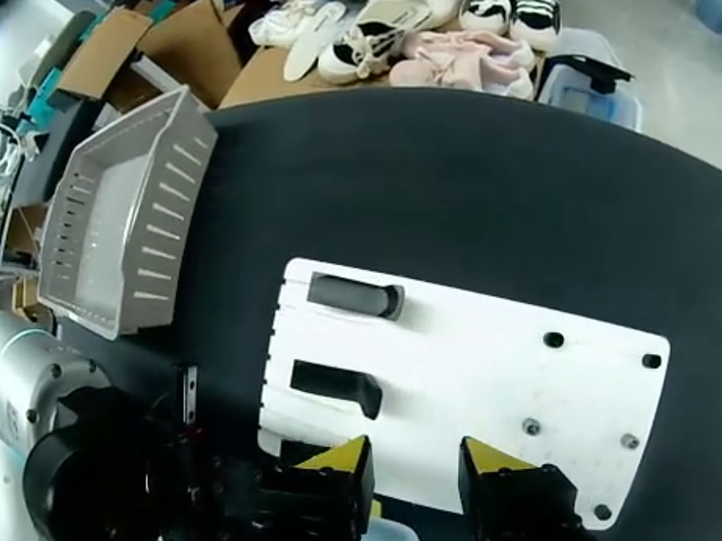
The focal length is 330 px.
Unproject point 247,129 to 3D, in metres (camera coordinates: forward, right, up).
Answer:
(0.321, -0.126, 0.153)

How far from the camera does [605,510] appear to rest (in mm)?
139

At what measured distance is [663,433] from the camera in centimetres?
14.8

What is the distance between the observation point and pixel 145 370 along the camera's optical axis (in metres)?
0.310

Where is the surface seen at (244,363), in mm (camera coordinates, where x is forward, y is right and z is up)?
(265, -103, -76)

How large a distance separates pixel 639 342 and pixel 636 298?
1.35 inches

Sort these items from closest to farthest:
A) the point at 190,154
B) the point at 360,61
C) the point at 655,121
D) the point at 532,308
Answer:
the point at 532,308 → the point at 190,154 → the point at 360,61 → the point at 655,121

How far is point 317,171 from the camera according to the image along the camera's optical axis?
0.910 ft

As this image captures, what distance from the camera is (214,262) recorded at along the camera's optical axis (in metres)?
0.296

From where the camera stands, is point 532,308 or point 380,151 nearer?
point 532,308

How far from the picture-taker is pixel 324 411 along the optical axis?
22.6cm

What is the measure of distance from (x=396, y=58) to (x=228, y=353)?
60.0 centimetres

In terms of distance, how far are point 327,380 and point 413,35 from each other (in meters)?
0.617

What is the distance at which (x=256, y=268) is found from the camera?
10.92 inches

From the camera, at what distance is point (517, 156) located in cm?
22.7

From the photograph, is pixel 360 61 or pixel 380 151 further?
pixel 360 61

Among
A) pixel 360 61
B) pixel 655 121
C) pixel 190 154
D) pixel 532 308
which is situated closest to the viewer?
pixel 532 308

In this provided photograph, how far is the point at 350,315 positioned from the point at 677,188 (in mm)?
295

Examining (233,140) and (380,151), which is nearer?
(380,151)

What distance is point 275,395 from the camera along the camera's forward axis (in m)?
0.241

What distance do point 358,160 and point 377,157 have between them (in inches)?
0.63

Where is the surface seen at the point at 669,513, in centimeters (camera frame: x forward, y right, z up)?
(12.4, 25.1, -19.8)

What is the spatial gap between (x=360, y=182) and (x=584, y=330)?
0.660 feet
